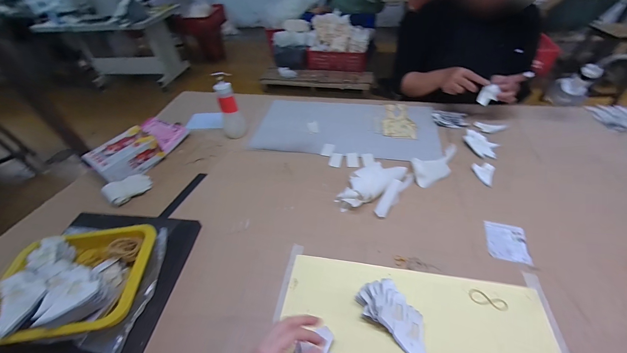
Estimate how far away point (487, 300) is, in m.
0.467
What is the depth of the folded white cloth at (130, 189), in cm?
69.1
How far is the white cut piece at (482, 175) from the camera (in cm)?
68.7
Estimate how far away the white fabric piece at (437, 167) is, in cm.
70.6
